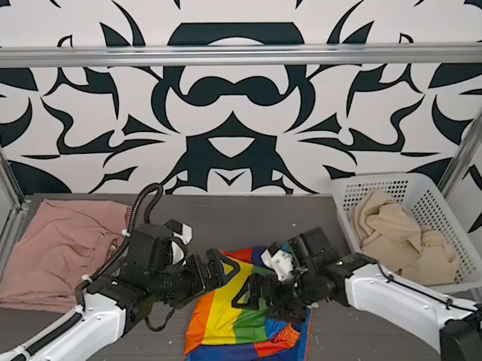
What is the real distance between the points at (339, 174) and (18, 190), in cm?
89.3
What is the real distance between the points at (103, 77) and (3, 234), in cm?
52.5
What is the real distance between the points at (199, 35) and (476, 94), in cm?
66.2
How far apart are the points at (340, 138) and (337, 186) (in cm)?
12.5
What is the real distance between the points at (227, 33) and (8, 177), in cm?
68.7
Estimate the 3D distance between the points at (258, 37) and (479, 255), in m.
0.676
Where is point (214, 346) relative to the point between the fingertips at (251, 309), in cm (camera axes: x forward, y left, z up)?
0.6, 7.4, -7.7
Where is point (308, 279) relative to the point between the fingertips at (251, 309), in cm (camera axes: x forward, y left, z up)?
-12.5, -8.8, 7.0
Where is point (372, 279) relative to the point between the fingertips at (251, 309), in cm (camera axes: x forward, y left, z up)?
-26.7, -14.8, 8.2
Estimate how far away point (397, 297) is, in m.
0.592
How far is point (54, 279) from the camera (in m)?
1.019
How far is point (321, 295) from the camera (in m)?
0.718
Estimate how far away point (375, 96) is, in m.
1.065
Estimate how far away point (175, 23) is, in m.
0.926
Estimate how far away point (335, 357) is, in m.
0.936
